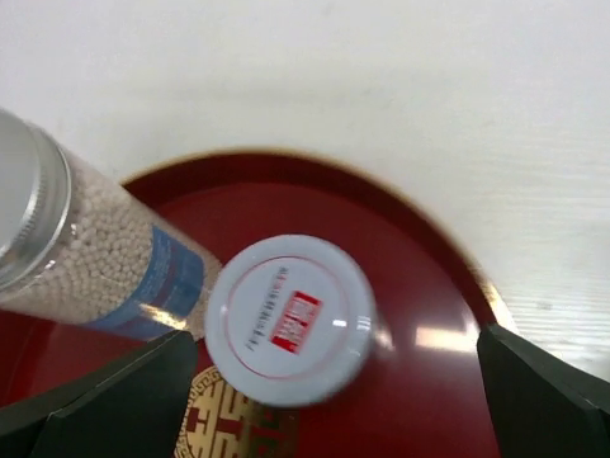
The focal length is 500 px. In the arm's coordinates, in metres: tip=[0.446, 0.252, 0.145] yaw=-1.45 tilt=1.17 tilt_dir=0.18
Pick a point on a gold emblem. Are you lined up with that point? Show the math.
Gold emblem: at (236, 444)
Where the gripper would land if lowered vertically: (347, 350)
Gap right in the picture: about -0.074 m
Gap up in the picture: about -0.033 m
Picture right, in the arm's axes = (cos(yaw), sin(yaw)) = (cos(-1.45), sin(-1.45)) = (0.121, -0.993)
Picture up, in the arm's axes = (-sin(yaw), cos(yaw)) = (0.993, 0.121)
Move = gap right * picture right + gap up * picture up = -0.074 * (0.121, -0.993) + (-0.033) * (0.993, 0.121) = (-0.042, 0.069) m
Goal = tip + move = (0.446, 0.252) + (-0.042, 0.069) = (0.404, 0.321) m
Length of the move = sqrt((-0.042)^2 + 0.069^2) = 0.081 m
Lined up (within 0.02 m)? 0.081 >= 0.02, so no
